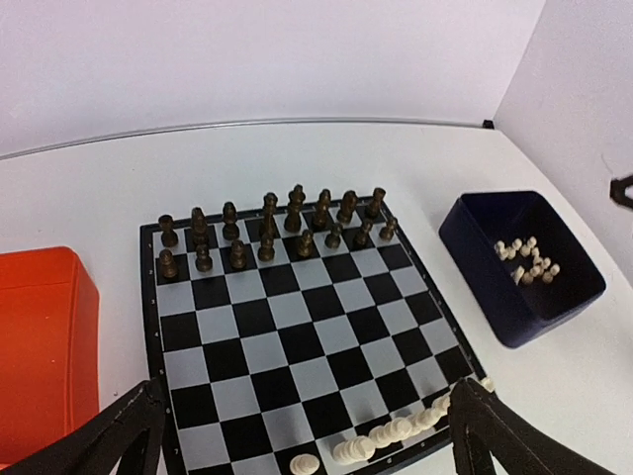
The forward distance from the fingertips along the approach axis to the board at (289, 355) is 12.9 centimetres.
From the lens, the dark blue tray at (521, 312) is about 27.9 centimetres away.
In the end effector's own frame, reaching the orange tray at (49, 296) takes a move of 25.2 centimetres to the left, 8.0 centimetres down and 14.5 centimetres forward.
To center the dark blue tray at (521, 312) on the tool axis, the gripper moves 21.0 centimetres to the right and 10.3 centimetres down.
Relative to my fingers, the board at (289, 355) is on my left.
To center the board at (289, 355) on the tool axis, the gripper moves 1.5 centimetres to the left and 11.2 centimetres down.
